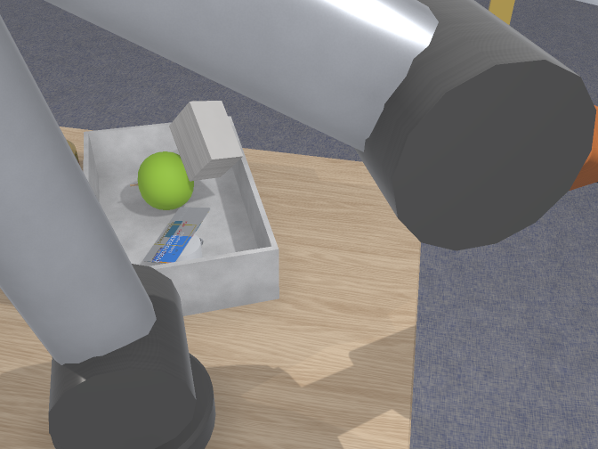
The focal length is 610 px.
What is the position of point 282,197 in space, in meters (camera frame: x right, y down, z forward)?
(-0.023, -0.038, 0.860)

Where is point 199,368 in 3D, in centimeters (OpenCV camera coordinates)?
(-9.4, 13.6, 58.4)

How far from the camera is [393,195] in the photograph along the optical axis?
293 mm

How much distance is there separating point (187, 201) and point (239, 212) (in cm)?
7.6

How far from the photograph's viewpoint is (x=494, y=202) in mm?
312

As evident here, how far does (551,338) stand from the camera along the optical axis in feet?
5.222

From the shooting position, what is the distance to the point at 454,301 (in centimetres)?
169.3

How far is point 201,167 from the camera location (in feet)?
2.510

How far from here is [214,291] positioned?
67.2 cm

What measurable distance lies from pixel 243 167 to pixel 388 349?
11.81 inches

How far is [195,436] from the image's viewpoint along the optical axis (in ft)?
1.741

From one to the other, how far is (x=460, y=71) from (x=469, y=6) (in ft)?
0.227

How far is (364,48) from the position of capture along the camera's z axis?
28.3 centimetres

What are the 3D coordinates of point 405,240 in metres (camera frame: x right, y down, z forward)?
(0.137, 0.020, 0.790)

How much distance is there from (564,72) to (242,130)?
2185mm

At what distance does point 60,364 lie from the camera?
0.469m

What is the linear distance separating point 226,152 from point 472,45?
51.5cm

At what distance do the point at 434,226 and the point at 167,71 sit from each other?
2.679 meters
